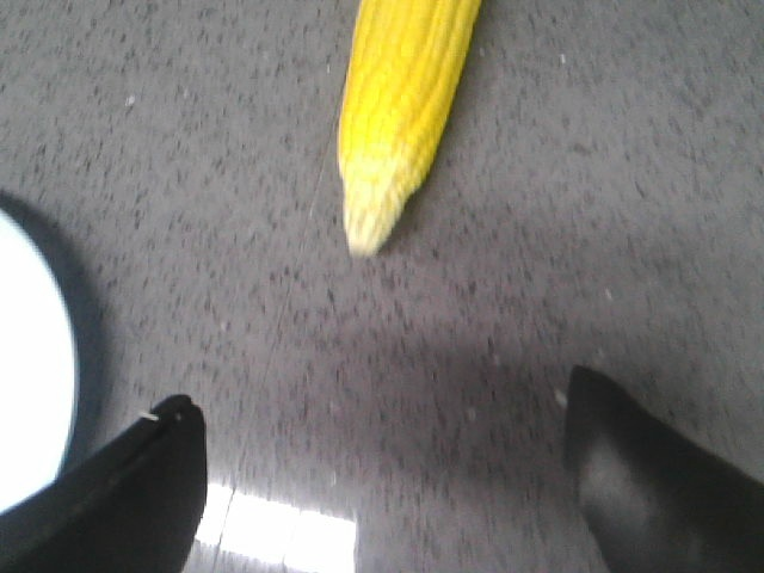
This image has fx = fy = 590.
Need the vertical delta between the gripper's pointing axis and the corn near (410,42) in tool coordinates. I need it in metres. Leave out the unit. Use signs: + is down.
-0.074
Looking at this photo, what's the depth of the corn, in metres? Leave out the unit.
0.237
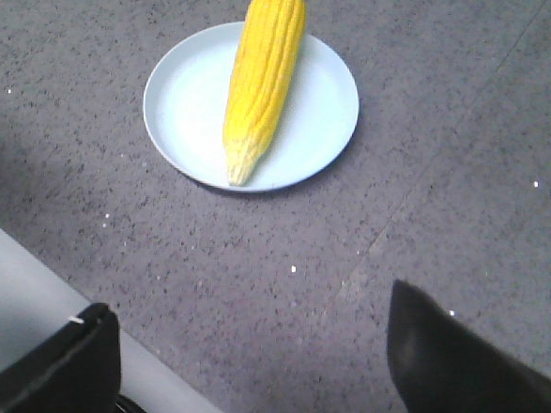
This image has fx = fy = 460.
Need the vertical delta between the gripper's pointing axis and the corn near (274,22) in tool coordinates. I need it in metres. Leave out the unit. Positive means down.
-0.078
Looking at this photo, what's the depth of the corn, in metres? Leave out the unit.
0.382
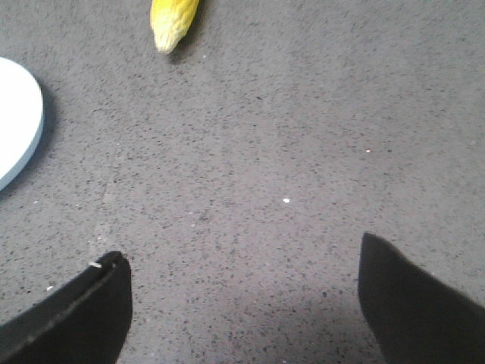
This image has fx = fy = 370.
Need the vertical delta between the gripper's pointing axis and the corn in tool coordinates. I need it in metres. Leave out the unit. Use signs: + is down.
-0.086
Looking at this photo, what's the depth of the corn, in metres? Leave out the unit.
0.366
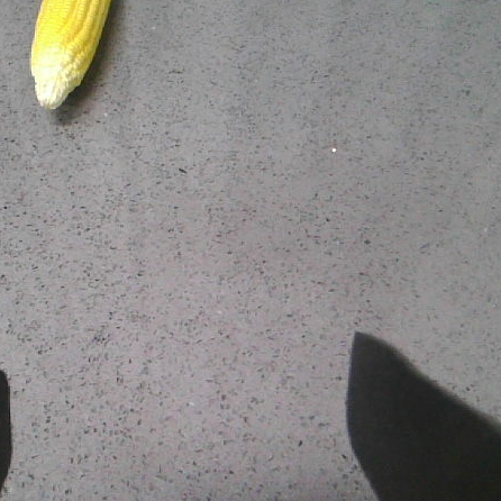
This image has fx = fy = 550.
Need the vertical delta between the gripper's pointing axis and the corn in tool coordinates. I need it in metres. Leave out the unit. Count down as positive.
-0.084
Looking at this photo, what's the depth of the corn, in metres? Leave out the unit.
0.412
